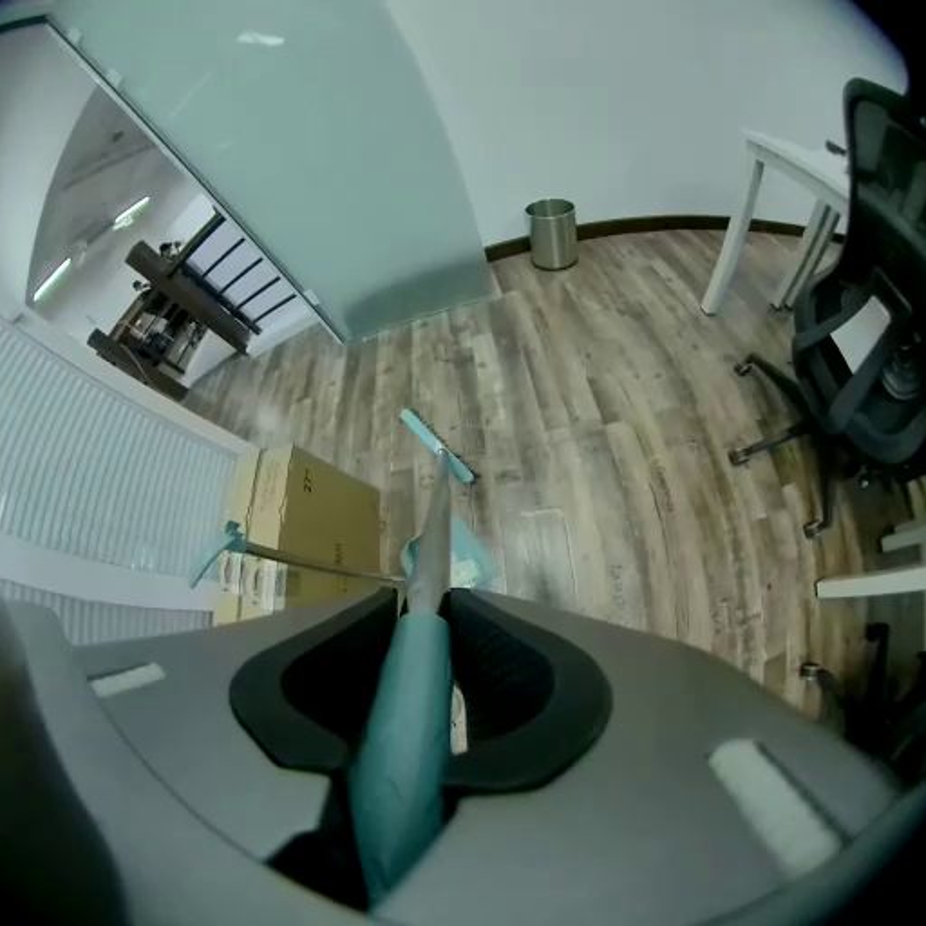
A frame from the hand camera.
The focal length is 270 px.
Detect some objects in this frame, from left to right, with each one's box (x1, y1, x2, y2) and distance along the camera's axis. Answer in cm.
1. cardboard box: [213, 447, 382, 624], 60.7 cm
2. teal dustpan: [400, 517, 494, 588], 79.8 cm
3. metal trash can: [526, 199, 577, 269], 93.4 cm

